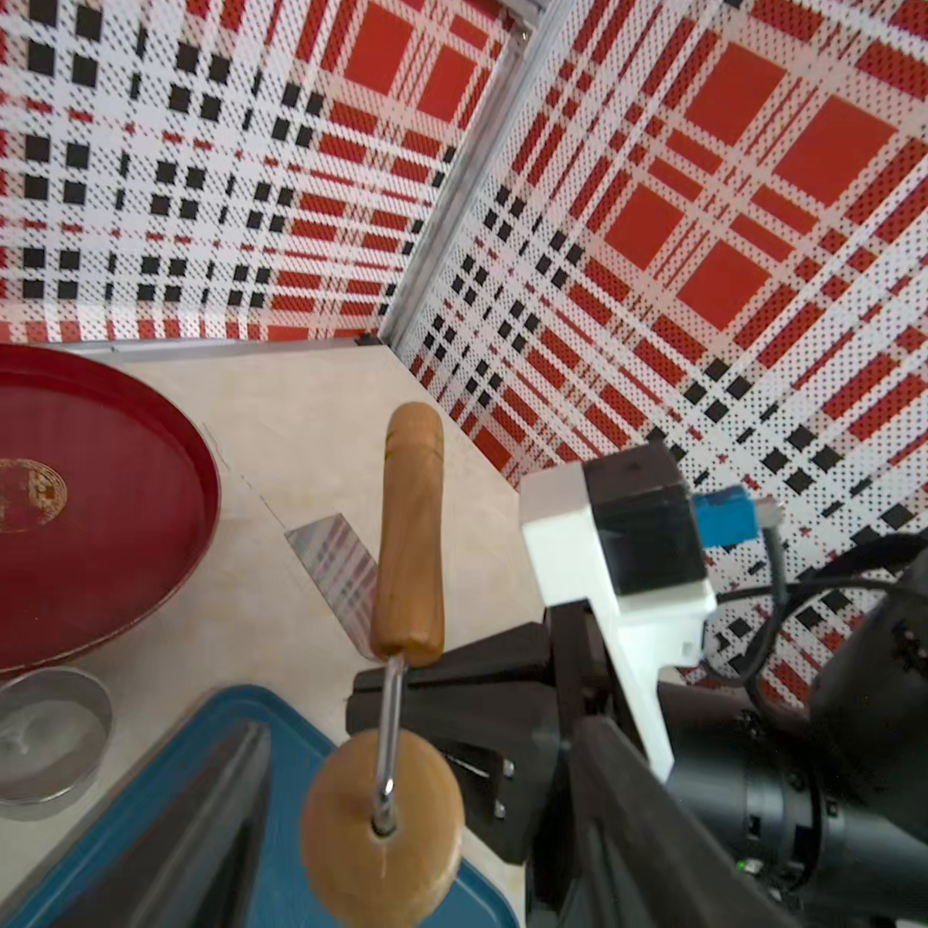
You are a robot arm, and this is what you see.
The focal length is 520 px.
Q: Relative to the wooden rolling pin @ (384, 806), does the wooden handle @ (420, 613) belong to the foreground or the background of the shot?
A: the background
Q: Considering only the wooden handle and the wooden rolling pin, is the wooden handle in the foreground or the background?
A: the background
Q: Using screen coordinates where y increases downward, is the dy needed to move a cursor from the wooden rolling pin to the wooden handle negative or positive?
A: negative
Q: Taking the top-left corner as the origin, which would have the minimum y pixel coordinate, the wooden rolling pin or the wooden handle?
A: the wooden handle
